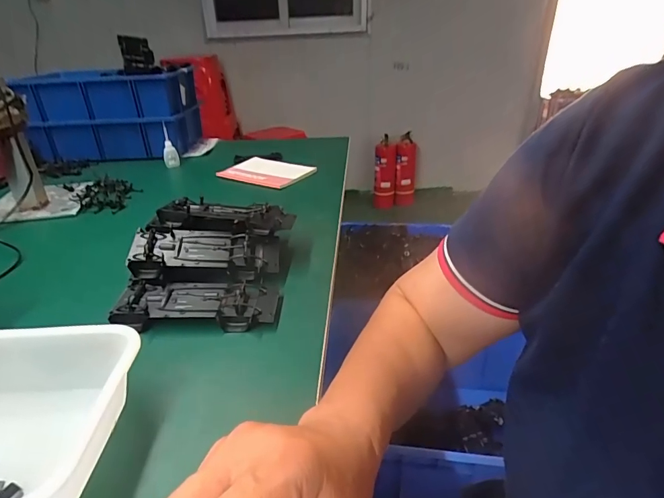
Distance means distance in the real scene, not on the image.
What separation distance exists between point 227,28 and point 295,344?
7.923ft

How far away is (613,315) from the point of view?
21.3 centimetres

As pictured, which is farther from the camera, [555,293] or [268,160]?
[268,160]

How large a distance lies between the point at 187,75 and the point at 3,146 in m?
0.57

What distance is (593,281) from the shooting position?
0.22 m

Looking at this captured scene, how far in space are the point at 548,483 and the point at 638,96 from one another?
0.746 ft

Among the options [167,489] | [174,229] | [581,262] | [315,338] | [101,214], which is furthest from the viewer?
[101,214]

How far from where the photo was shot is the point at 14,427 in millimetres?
367

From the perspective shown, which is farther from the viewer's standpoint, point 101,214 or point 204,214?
point 101,214

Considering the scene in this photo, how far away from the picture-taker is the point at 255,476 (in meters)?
0.15

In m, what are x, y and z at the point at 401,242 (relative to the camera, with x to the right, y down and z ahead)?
(0.263, -0.023, 1.588)

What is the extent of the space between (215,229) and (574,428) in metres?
0.47

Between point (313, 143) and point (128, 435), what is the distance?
1.00 meters

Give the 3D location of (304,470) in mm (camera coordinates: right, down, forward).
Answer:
(-11, 86, 159)

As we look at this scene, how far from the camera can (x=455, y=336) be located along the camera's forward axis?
345mm

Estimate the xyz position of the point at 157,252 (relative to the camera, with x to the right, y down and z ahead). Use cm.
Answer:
(-23.2, 0.5, 54.1)

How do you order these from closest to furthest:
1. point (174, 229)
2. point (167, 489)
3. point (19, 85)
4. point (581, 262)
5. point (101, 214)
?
point (581, 262) < point (167, 489) < point (174, 229) < point (101, 214) < point (19, 85)

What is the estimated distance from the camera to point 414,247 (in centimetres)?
153.3

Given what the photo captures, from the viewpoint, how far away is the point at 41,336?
388 millimetres

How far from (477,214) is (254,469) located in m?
0.23

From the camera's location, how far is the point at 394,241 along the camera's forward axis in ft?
5.34

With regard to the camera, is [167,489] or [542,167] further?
[167,489]

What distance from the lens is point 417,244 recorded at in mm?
1539
